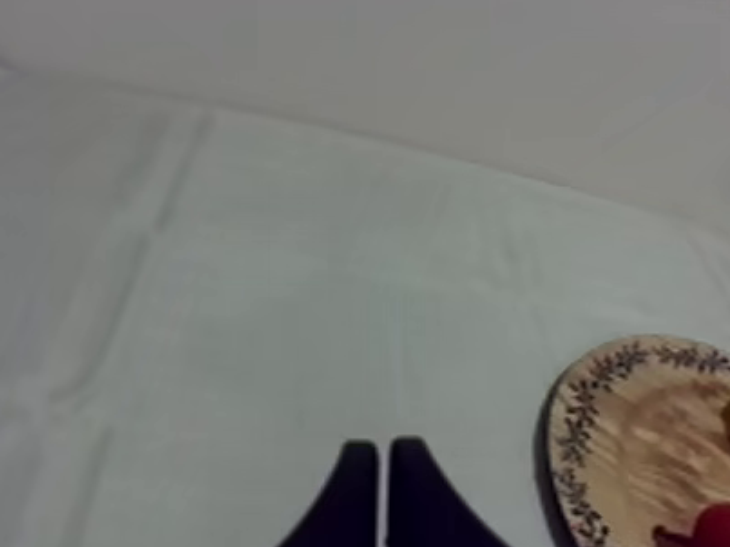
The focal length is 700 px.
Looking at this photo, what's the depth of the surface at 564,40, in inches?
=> roughly 25.5 inches
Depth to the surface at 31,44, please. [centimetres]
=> roughly 62.5 centimetres
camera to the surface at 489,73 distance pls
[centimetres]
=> roughly 66.6 centimetres
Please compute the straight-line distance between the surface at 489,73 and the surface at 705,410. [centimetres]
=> roughly 38.1 centimetres
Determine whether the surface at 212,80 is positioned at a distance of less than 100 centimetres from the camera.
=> yes
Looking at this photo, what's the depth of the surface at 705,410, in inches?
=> roughly 18.3 inches
